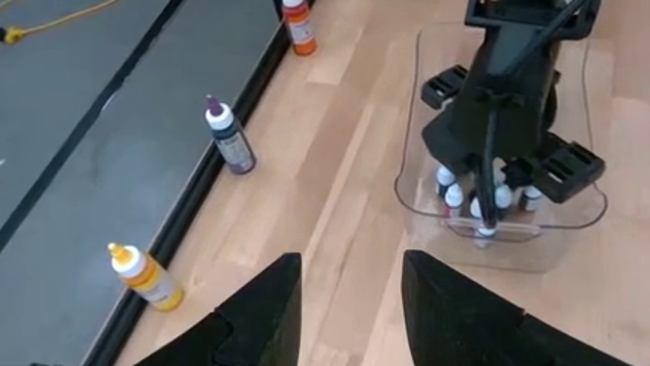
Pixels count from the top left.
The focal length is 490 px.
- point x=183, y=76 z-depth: 7.1 ft
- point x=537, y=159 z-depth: 1.3 ft
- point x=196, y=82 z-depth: 6.9 ft
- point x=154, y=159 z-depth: 6.2 ft
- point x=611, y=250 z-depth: 1.5 ft
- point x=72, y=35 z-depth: 8.3 ft
